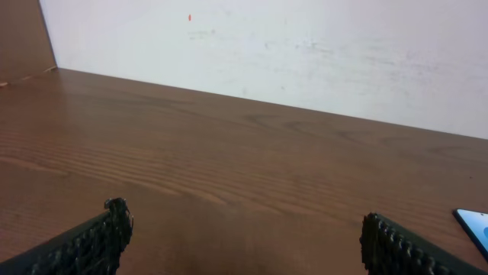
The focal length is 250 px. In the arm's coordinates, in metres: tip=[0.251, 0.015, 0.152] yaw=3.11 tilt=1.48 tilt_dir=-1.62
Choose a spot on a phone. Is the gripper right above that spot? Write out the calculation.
Phone: pixel (473, 220)
Spot straight below the gripper: below the image
Error right in the image ≈ 0.338 m
Error up in the image ≈ 0.167 m
Image right, in the arm's axes = (cos(yaw), sin(yaw)) = (cos(3.11), sin(3.11)) = (-1.000, 0.032)
Image up, in the arm's axes = (-sin(yaw), cos(yaw)) = (-0.032, -1.000)
Move = error right × image right + error up × image up = 0.338 × (-1.000, 0.032) + 0.167 × (-0.032, -1.000) = (-0.343, -0.156) m
Goal = tip + move = (0.251, 0.015) + (-0.343, -0.156) = (-0.092, -0.141) m
Length of the move = √((-0.343)² + (-0.156)²) = 0.377 m
Lined up (within 0.02 m)? 0.377 ≥ 0.02, so no
